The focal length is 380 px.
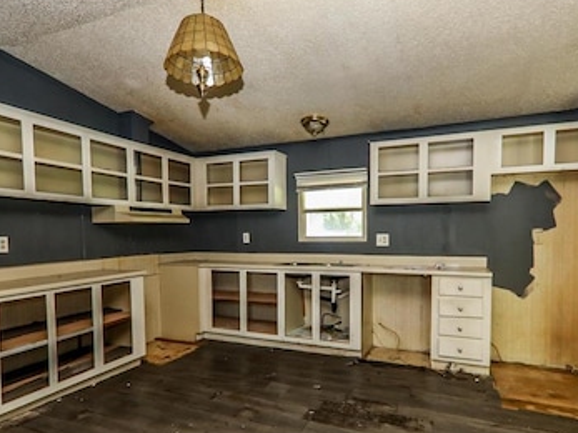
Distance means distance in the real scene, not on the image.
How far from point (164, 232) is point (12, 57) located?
211cm

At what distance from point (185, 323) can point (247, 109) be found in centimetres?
230

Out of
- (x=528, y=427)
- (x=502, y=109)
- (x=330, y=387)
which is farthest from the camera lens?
(x=502, y=109)

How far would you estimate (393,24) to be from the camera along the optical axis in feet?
7.94

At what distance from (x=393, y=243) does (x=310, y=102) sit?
160cm

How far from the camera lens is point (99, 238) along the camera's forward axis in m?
3.66

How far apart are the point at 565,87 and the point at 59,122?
384 centimetres

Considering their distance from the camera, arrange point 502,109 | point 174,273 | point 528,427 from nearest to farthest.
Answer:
point 528,427
point 502,109
point 174,273

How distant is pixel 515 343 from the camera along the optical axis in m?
3.30

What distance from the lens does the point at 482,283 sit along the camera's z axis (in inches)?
118

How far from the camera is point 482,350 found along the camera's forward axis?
117 inches

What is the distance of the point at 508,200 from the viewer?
343 cm

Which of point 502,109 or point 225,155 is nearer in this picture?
point 502,109

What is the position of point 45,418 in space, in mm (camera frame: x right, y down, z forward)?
(-1578, 1326, 2340)

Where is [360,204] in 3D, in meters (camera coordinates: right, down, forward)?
(0.75, -0.10, 3.99)

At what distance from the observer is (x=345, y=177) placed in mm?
4004

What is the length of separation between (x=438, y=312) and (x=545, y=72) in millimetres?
1938

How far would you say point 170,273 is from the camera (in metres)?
4.10

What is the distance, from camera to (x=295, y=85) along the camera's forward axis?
10.5 feet

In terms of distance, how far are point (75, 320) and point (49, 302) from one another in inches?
18.0

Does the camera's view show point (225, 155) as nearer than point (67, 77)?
No

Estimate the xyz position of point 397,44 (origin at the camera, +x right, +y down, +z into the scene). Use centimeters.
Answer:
(71, -111, 260)
